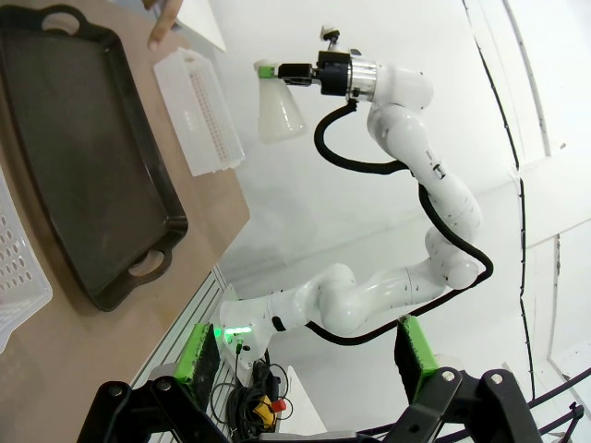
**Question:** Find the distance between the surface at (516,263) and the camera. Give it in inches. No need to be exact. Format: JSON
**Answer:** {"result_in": 67}

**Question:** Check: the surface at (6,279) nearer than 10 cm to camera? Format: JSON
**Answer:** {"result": false}

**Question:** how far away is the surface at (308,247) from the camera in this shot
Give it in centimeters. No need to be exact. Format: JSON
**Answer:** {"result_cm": 185}

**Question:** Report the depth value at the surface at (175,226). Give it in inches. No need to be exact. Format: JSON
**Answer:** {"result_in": 22}

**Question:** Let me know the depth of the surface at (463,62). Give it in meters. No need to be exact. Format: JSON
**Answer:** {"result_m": 1.39}

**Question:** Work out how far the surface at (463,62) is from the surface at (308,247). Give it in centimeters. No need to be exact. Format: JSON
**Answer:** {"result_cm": 129}

